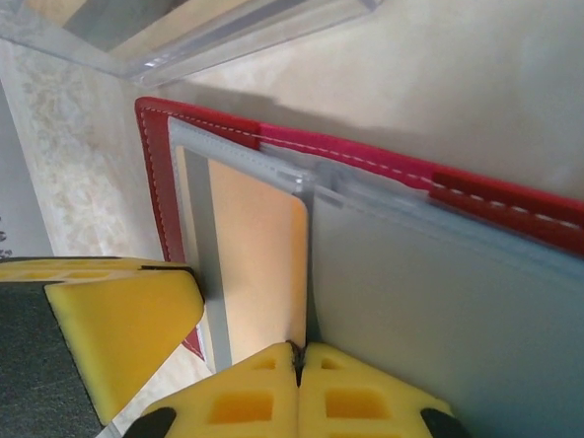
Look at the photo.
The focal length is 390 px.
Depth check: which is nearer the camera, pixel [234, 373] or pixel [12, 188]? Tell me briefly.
The nearer one is pixel [234, 373].
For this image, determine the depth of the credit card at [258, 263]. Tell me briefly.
It's 9.2 cm away.
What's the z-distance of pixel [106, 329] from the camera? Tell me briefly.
9.3 cm from the camera.
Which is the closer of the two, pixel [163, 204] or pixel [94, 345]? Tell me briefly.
Pixel [94, 345], it seems.
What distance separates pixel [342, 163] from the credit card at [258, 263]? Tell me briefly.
I'd say 3.3 cm.
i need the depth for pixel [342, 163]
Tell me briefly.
Its depth is about 7.2 cm.
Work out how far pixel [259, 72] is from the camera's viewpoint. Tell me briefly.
Approximately 9.1 cm.
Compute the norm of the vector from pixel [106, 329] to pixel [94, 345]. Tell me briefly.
About 0.4 cm.
